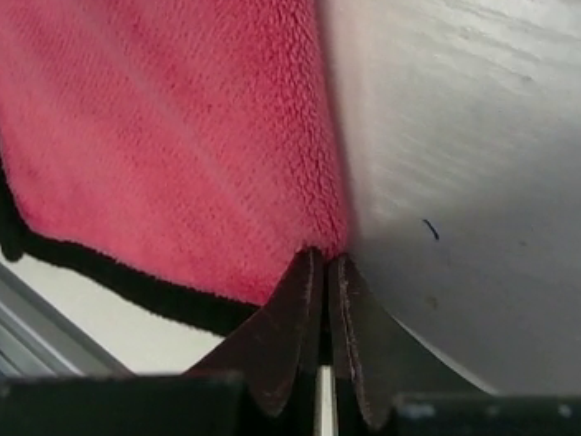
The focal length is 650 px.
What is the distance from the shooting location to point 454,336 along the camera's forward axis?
0.14 m

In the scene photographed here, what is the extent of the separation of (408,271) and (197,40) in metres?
0.07

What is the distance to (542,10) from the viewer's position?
0.10 meters

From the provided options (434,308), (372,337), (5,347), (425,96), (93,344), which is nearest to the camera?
(372,337)

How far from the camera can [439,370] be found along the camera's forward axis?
0.08m

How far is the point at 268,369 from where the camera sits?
0.08m

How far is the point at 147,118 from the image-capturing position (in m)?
0.17

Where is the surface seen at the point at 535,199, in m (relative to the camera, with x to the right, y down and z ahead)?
(0.042, -0.003, 0.110)

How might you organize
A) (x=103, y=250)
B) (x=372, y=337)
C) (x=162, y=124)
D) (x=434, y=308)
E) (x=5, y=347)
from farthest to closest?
(x=5, y=347)
(x=103, y=250)
(x=162, y=124)
(x=434, y=308)
(x=372, y=337)

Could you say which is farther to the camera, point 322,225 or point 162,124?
point 162,124

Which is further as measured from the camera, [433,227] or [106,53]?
[106,53]

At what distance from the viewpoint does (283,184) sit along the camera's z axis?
0.481 ft

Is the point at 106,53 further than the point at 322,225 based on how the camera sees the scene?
Yes

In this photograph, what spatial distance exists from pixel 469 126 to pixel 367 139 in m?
0.02

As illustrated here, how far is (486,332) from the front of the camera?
0.13 metres

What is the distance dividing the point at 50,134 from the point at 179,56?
73mm

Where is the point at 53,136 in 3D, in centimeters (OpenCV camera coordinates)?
(-7.2, -2.5, 20.2)

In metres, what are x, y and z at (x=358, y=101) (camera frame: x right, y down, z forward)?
(0.013, -0.023, 0.126)

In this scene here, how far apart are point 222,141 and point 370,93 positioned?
43 mm

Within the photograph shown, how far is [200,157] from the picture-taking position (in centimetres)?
16.1

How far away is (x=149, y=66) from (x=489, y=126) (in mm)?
86

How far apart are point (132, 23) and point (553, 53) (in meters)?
0.10

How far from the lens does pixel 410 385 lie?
0.258 feet
